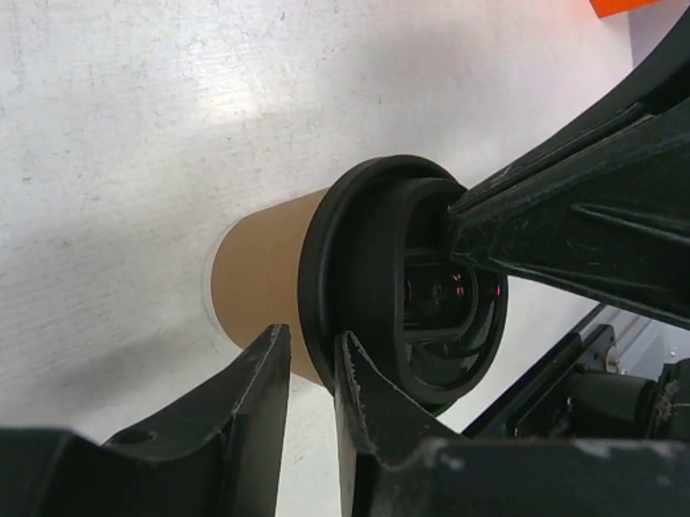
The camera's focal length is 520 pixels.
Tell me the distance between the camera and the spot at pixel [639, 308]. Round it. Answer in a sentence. The range from the camera to the spot at pixel [639, 308] is 0.15m.
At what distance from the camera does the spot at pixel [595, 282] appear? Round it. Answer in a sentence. The range from the camera to the spot at pixel [595, 282] is 0.16m.
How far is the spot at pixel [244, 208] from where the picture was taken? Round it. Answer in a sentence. From the viewpoint of this photo, the spot at pixel [244, 208] is 0.23m away.
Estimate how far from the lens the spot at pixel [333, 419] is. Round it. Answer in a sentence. The distance between the lens and the spot at pixel [333, 419] is 0.27m.
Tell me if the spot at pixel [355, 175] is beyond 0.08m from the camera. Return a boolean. True
